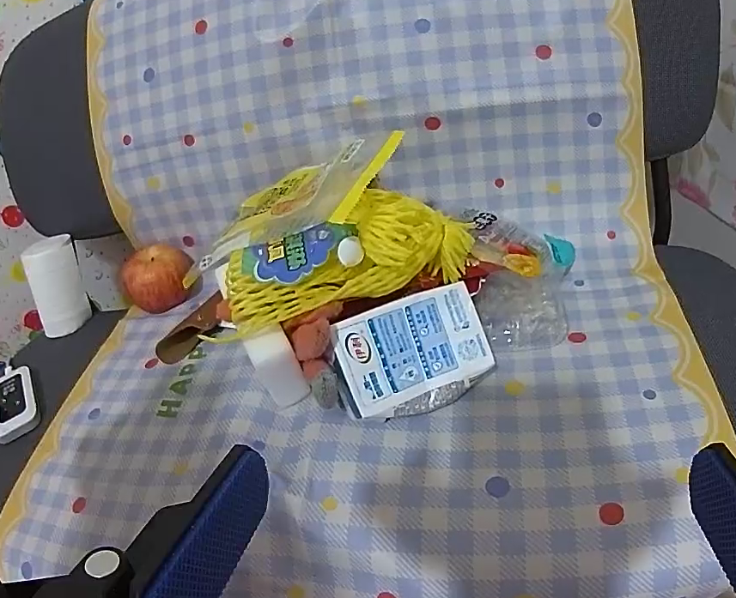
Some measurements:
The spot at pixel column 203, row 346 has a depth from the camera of 494mm.
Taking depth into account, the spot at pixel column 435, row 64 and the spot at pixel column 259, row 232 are 242mm apart.
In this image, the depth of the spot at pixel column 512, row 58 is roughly 459mm.
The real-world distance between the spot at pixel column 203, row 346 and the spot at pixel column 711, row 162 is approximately 656mm.
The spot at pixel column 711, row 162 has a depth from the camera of 580mm.
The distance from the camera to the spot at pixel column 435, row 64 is 471mm.
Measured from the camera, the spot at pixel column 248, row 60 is 471mm away.
